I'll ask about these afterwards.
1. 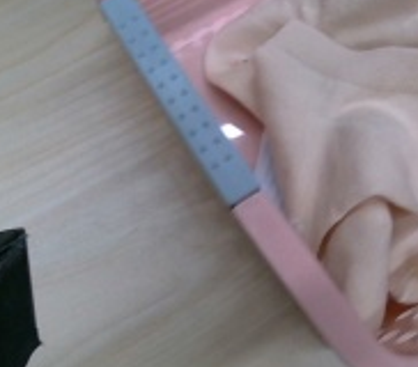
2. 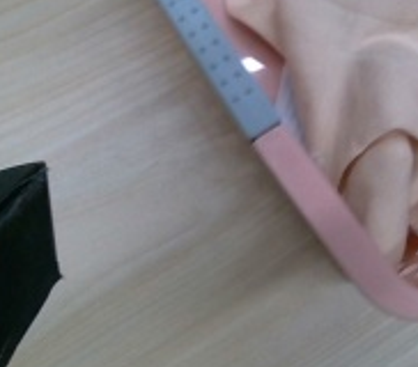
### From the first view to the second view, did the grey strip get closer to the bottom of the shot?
No.

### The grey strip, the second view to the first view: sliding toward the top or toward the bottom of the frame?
Toward the bottom.

